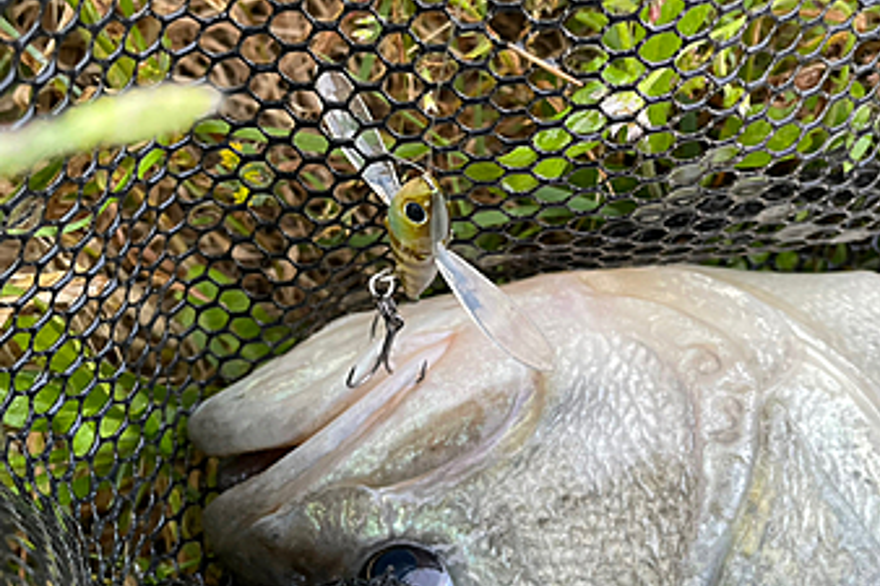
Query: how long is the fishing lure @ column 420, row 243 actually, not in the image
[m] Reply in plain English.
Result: The physical length of the fishing lure @ column 420, row 243 comes to roughly 0.060m.
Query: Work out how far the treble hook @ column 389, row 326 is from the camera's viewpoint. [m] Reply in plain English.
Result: The range from the camera to the treble hook @ column 389, row 326 is 0.265m.
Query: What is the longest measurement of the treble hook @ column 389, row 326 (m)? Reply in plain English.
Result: Measured end to end, the treble hook @ column 389, row 326 is approximately 0.021m.
